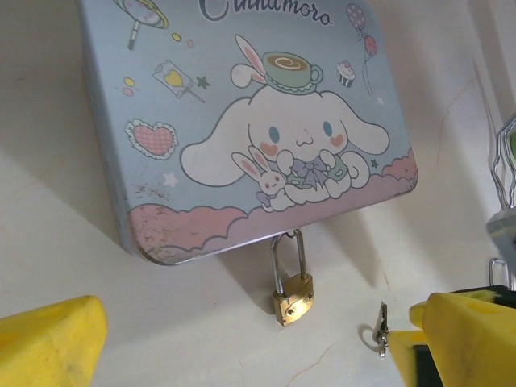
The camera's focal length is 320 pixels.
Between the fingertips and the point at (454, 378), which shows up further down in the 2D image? the point at (454, 378)
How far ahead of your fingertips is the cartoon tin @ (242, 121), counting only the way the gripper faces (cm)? 7.6 centimetres
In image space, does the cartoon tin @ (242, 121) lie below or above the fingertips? above
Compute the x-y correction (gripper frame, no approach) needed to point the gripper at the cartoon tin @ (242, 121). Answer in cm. left: 1.0 centimetres; up: 3.7 centimetres
